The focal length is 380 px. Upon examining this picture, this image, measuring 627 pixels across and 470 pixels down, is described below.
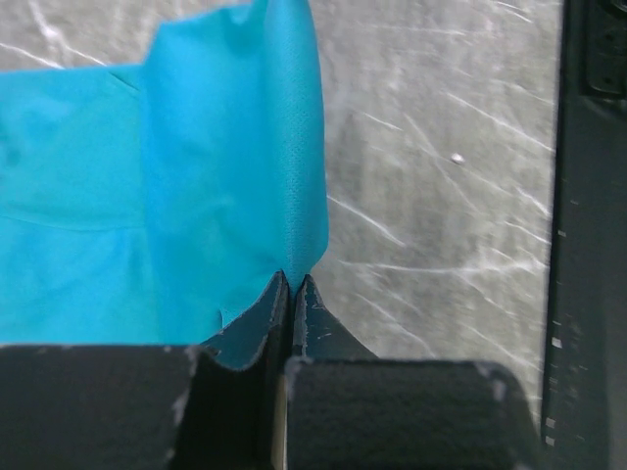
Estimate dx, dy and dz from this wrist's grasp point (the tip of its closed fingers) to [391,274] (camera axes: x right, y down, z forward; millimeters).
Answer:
(63, 9, 128)

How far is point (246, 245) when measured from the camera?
0.259 metres

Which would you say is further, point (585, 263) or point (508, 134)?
point (508, 134)

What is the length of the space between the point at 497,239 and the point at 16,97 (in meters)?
0.402

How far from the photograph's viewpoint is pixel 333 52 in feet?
1.052

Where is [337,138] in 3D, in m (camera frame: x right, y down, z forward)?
(0.020, -0.078, 0.302)

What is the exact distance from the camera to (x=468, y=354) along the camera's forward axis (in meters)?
0.263

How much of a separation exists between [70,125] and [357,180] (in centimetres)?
23.5

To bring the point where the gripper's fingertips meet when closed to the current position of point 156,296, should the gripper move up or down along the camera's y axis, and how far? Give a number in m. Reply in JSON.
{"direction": "down", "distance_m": 0.024}

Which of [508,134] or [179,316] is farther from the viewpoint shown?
[508,134]

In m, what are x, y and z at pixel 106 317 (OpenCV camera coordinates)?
(-0.146, 0.057, 0.269)

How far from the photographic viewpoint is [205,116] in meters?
0.288

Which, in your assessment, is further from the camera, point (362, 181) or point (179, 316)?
point (362, 181)

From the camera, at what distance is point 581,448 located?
246 millimetres

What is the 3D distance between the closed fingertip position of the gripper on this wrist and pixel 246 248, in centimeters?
11.6

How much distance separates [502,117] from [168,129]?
261mm

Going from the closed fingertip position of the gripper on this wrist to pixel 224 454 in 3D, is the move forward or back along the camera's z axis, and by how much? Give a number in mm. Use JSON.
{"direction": "back", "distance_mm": 98}

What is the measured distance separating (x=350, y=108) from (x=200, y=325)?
0.202 m

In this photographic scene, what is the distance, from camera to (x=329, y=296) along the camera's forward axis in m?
0.274

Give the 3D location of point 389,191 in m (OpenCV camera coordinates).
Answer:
(0.059, -0.035, 0.291)

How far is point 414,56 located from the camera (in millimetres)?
318

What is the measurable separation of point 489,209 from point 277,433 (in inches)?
10.19

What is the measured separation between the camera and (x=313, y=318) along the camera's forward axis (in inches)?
3.85

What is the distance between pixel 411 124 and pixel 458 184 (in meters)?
0.060

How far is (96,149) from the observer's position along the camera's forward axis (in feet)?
0.988
